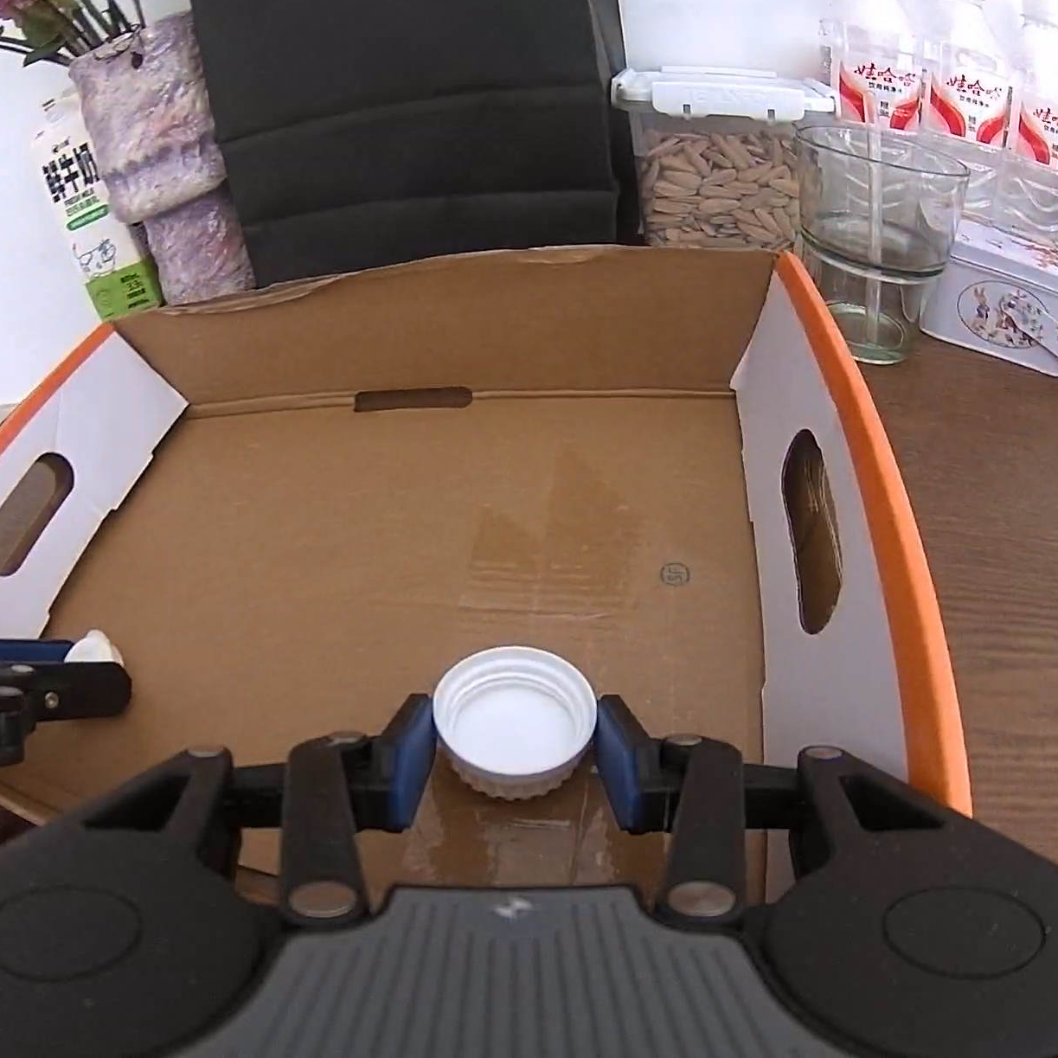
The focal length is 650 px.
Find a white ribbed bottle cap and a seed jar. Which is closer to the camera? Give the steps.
White ribbed bottle cap: at (514, 726), depth ≈ 14.2 cm
Seed jar: at (721, 159), depth ≈ 27.7 cm
Depths: 14.2 < 27.7
Answer: white ribbed bottle cap
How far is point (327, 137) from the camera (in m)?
0.317
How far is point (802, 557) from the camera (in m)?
0.169
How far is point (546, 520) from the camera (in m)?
0.230
